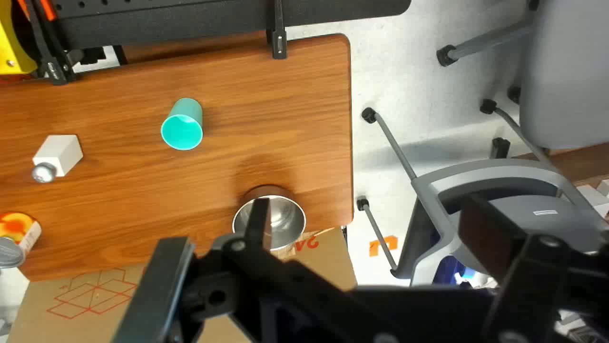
| shallower of the metal bowl at (288, 221) and the cup at (184, 125) | The cup. |
| grip width for the cup at (184, 125) | 0.047 metres. |
| distance the metal bowl at (288, 221) to the cup at (184, 125) | 0.260 metres. |
